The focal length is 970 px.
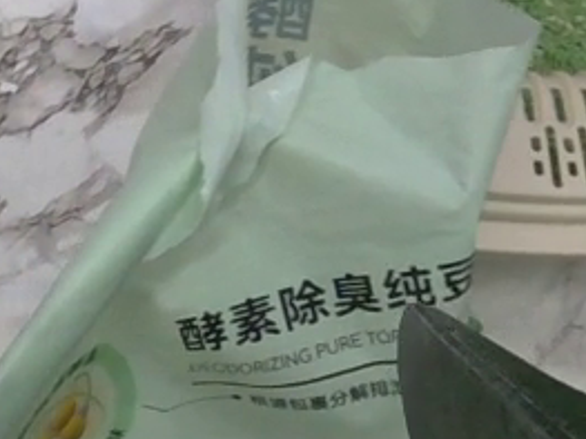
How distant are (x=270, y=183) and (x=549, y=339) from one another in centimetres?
26.1

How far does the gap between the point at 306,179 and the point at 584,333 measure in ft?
0.876

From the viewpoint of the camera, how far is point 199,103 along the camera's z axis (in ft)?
0.727

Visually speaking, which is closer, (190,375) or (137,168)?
(137,168)

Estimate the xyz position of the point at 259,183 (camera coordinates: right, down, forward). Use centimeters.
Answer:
(-0.9, -0.8, 23.0)

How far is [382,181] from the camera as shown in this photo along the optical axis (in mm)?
230

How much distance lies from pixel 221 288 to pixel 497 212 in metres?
0.163

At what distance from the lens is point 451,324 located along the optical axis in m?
0.135

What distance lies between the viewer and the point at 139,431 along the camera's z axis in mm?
257

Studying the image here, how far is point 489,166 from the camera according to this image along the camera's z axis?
231 millimetres

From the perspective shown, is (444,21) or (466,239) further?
(444,21)

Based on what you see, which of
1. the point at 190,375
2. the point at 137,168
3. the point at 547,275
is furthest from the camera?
the point at 547,275

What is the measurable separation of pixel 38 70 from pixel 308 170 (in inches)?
10.28

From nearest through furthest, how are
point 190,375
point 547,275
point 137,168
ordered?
point 137,168 < point 190,375 < point 547,275

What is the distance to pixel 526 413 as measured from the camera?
0.103m

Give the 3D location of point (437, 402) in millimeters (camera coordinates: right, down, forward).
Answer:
(19, 24, 133)

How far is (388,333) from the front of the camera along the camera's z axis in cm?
24.5

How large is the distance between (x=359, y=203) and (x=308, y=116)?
24 mm

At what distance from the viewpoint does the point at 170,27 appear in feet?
1.530

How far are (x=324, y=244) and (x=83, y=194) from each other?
0.747ft

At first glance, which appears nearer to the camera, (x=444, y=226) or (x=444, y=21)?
(x=444, y=226)

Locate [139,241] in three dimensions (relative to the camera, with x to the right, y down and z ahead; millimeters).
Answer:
(-34, 5, 208)

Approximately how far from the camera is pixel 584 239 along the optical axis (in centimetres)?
37.8
